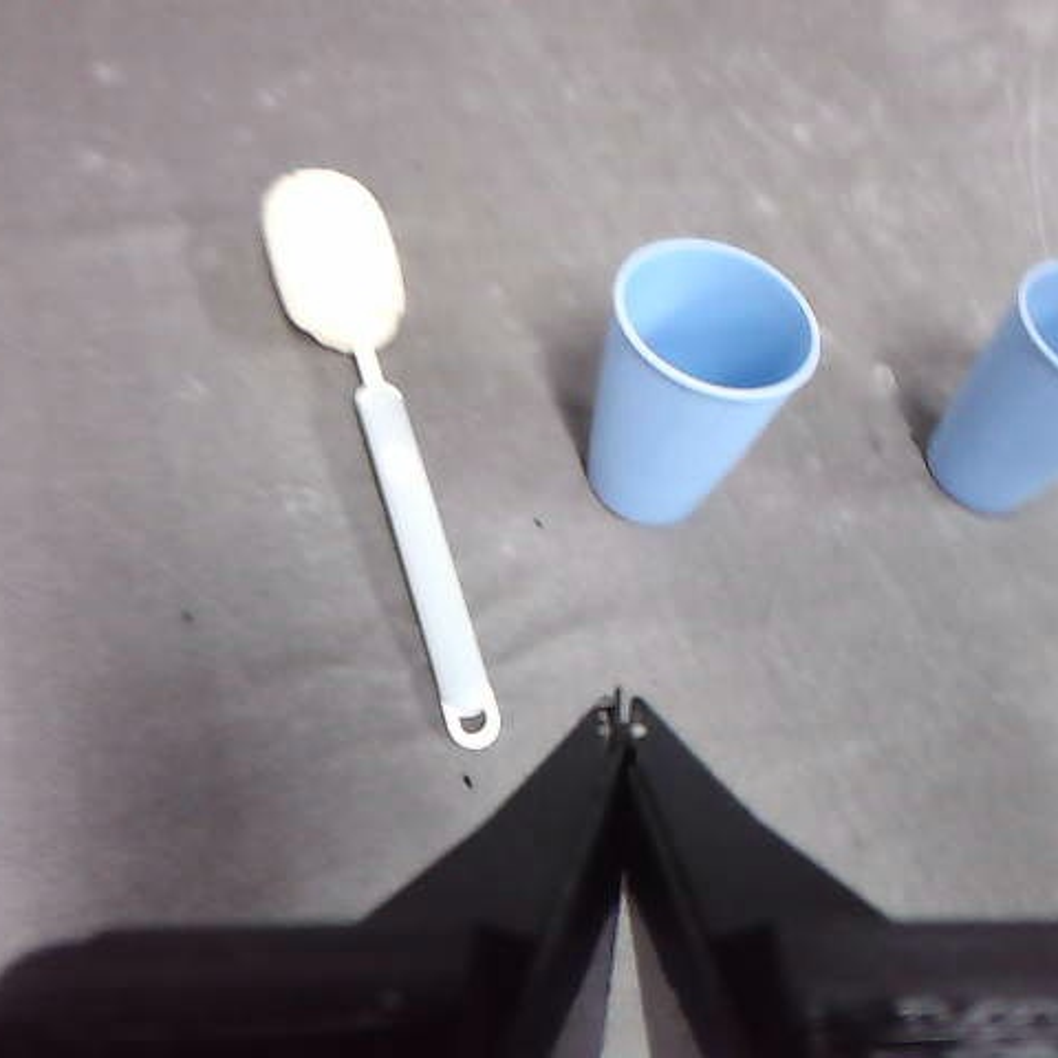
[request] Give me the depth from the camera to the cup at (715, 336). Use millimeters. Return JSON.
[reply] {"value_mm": 441}
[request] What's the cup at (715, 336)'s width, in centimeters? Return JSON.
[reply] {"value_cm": 7.7}
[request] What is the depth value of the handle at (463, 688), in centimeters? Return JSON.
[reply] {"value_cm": 38.1}
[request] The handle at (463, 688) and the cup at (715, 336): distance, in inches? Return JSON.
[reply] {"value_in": 7.4}
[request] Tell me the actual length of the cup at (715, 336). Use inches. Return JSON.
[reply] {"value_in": 4.7}
